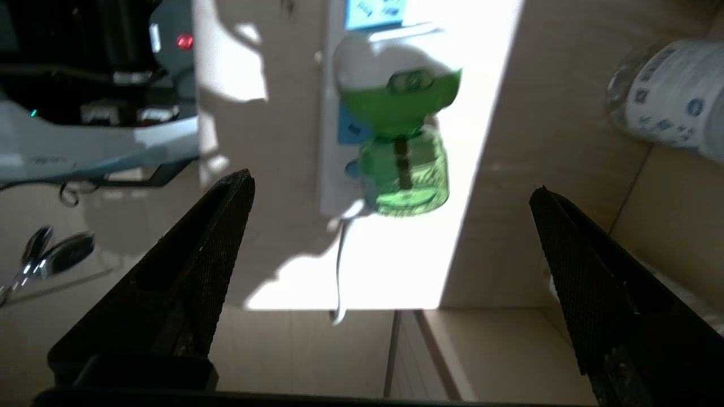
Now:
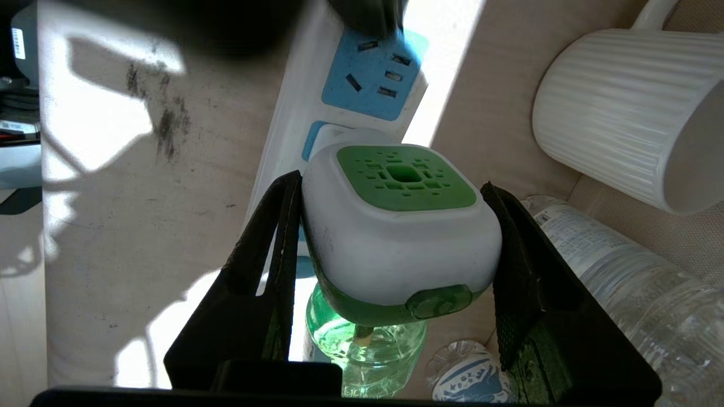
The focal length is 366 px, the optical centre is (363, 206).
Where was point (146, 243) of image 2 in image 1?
[273, 102]
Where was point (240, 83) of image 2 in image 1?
out of view
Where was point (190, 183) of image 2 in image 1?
[306, 40]
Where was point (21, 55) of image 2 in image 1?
[158, 47]
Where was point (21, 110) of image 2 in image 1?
[158, 102]
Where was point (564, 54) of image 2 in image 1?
out of view
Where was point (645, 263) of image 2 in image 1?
out of view
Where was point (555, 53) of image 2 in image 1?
out of view
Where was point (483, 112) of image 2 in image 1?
out of view
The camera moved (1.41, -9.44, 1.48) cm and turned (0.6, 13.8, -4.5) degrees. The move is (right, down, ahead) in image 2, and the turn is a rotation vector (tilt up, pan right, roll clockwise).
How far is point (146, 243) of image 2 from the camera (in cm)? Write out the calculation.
Same point in image 1: (273, 102)
Lens distortion: small
Without the rotation = (273, 102) rotated by (-0.6, -13.8, 4.5) degrees = (182, 86)
Parallax in y = 86 - 243 = -157 px
Pixels from centre = 86 - 206 = -120 px
Depth = (focal length * move down - pixels from centre * move ahead) / parallax = (366 * (-9.44) - (-120) * 1.48) / (-157) = (-3455.04 - (-177.6)) / (-157) = -3277.44 / (-157) = 20.9 cm
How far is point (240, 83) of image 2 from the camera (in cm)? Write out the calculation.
Same point in image 1: out of view, so can't triangulate
Estimated depth: about 18.6 cm
